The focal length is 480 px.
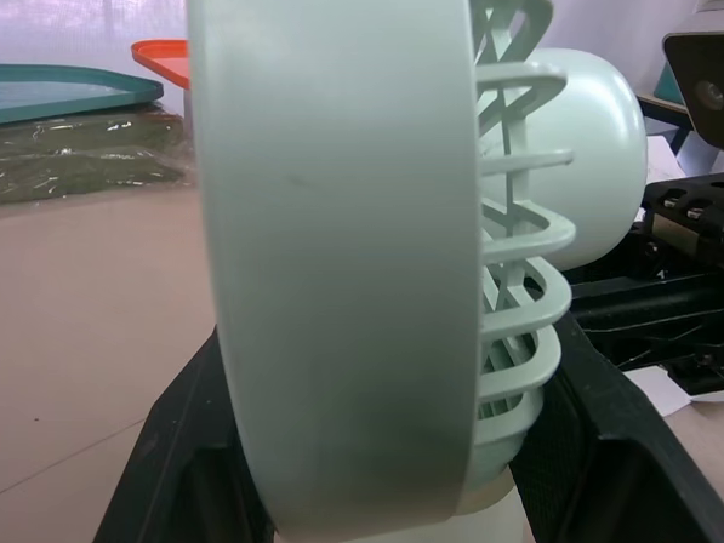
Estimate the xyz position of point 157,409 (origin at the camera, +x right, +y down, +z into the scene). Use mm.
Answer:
(-30, 20, 68)

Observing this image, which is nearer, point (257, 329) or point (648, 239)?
point (257, 329)

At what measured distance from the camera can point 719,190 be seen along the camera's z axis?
0.12m

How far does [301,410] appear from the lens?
57 millimetres

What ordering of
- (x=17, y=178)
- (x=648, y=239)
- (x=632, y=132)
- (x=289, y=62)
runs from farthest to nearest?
1. (x=17, y=178)
2. (x=648, y=239)
3. (x=632, y=132)
4. (x=289, y=62)

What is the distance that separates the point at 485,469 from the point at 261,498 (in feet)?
0.10

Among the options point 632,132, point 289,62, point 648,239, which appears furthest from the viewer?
point 648,239

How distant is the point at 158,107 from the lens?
0.42 m

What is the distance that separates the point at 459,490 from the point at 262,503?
2.6cm

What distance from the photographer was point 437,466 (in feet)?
0.20

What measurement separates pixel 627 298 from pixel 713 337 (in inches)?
1.08

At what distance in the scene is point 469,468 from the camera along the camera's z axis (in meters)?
0.06

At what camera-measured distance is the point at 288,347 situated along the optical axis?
0.06m

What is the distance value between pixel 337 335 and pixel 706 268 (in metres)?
0.11

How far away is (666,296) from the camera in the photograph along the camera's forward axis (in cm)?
11.4

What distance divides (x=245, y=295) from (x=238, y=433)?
1.9cm

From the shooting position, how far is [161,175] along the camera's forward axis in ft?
1.43

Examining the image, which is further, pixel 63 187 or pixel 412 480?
pixel 63 187

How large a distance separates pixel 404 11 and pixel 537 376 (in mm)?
48

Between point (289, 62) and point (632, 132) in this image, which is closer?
point (289, 62)

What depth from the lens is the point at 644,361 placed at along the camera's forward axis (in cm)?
11.8

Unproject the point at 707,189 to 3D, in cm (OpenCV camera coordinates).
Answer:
(9.2, -2.2, 12.5)

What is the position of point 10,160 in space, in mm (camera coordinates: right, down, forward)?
(-266, -84, 350)
